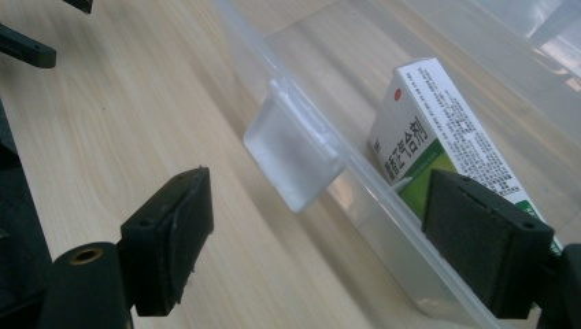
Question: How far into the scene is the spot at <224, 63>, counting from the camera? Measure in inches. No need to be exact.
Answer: roughly 12 inches

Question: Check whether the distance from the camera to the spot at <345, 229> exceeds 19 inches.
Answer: no

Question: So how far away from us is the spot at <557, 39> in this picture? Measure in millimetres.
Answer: roughly 302 millimetres

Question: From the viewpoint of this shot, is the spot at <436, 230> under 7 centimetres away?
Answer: no

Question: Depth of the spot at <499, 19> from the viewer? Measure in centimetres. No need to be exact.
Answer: roughly 31 centimetres

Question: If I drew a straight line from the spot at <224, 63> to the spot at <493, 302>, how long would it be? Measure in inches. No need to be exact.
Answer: roughly 12 inches

